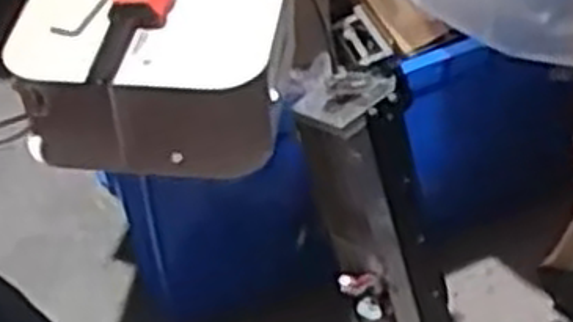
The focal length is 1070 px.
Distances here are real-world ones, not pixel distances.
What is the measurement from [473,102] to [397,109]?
0.792ft

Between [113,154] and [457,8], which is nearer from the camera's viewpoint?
[113,154]

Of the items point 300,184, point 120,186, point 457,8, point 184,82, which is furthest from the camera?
point 120,186

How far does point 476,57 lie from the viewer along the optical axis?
1119 millimetres

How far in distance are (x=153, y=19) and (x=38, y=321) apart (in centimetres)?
68.1

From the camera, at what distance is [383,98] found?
3.272 feet

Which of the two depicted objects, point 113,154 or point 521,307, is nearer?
point 113,154

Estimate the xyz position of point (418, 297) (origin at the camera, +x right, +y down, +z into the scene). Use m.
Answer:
(0.142, 0.147, 1.141)

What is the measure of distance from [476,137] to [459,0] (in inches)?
8.47

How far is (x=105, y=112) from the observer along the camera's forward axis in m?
0.959

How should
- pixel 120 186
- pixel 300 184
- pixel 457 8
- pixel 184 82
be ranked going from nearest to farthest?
1. pixel 184 82
2. pixel 457 8
3. pixel 300 184
4. pixel 120 186

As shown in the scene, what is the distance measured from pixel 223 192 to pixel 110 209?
16.7 centimetres

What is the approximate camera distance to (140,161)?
1000 mm

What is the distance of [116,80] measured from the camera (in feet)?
3.041

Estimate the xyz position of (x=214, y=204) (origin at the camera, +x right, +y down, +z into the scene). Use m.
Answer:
(-0.089, 0.054, 1.316)

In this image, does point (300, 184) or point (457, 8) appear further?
point (300, 184)

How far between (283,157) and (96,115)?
32.2 centimetres

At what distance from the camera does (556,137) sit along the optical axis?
1241 millimetres

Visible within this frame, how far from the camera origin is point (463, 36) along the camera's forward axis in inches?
44.38

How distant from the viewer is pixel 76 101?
96.2 centimetres

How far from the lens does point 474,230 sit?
131.6 cm

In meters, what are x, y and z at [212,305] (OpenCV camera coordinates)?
(-0.089, 0.174, 1.289)

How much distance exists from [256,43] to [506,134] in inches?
16.15
